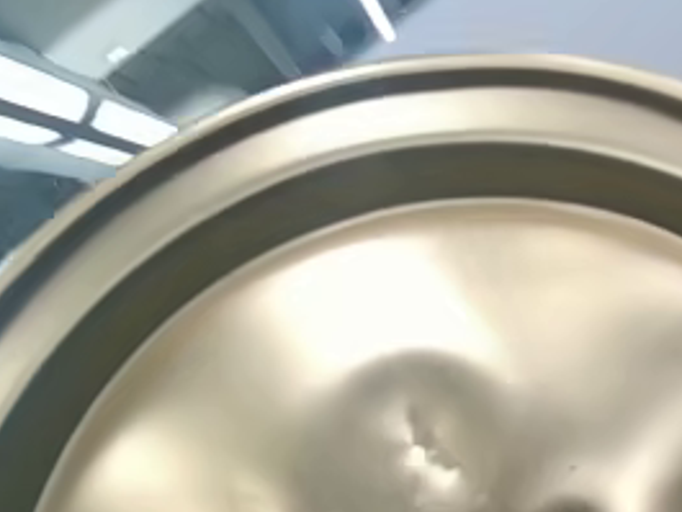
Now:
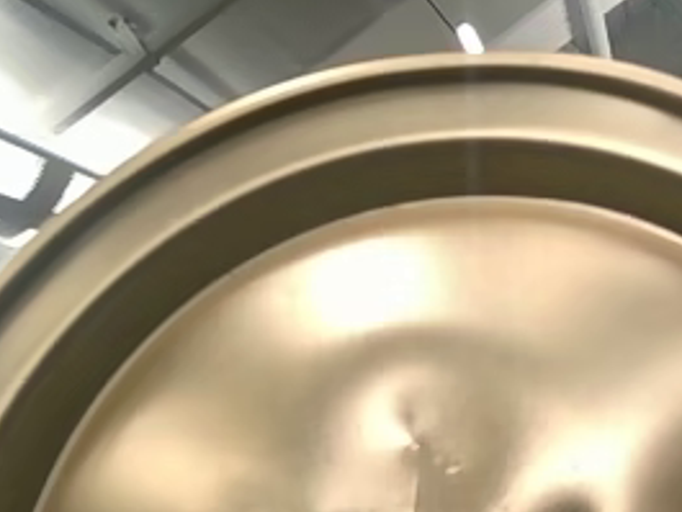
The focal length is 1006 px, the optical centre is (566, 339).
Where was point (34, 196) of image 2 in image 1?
out of view
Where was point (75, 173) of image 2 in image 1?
out of view
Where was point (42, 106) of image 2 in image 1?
out of view
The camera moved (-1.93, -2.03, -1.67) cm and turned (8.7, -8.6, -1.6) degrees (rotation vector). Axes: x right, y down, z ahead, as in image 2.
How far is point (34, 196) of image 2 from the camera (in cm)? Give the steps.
Same point in image 1: out of view, so can't triangulate
Depth by eye ~ 110.8 cm
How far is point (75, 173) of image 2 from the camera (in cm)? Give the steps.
Same point in image 1: out of view, so can't triangulate
Depth by eye ~ 112.7 cm
